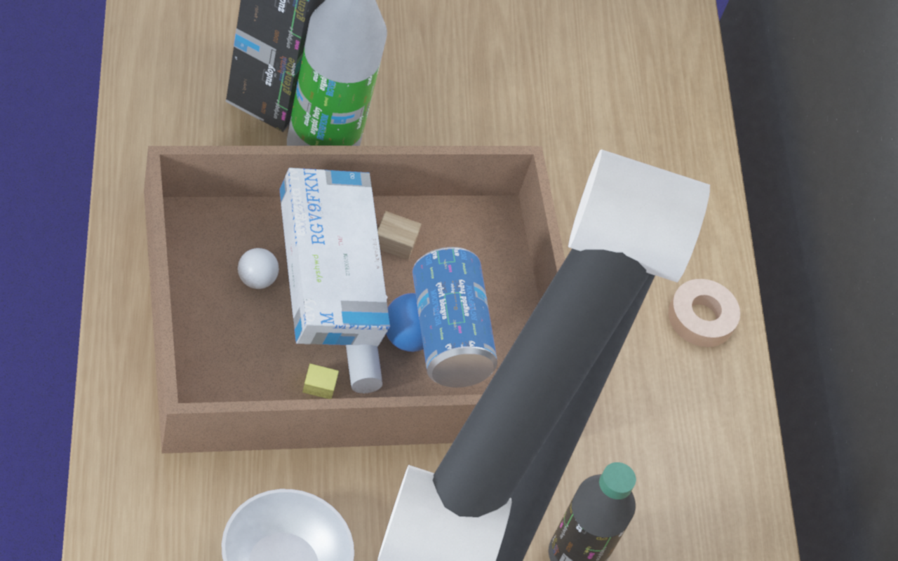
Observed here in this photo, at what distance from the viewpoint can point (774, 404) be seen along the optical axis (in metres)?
1.950

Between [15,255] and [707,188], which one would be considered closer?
[707,188]

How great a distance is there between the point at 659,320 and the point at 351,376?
0.339 metres

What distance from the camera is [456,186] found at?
6.572 ft

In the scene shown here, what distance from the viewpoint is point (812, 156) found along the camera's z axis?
2.091 m

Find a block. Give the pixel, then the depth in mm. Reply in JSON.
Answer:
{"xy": [398, 235], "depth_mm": 1944}

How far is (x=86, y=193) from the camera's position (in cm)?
271.6

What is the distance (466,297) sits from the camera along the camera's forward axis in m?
1.805

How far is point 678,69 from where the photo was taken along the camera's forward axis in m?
2.177

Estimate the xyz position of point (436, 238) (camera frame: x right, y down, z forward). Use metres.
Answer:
(-0.013, -0.044, 1.982)

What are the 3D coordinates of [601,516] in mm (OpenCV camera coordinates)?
(135, 208, 1705)

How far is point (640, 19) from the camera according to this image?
7.245 ft

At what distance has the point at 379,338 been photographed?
1853 mm

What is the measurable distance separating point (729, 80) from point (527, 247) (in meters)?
0.523

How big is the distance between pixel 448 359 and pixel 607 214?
1.889ft

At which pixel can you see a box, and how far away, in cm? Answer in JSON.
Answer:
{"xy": [333, 258], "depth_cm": 185.4}

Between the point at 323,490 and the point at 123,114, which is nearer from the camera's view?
the point at 323,490

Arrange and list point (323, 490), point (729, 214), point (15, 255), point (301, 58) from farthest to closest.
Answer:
1. point (15, 255)
2. point (729, 214)
3. point (301, 58)
4. point (323, 490)

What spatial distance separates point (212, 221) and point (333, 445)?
276mm
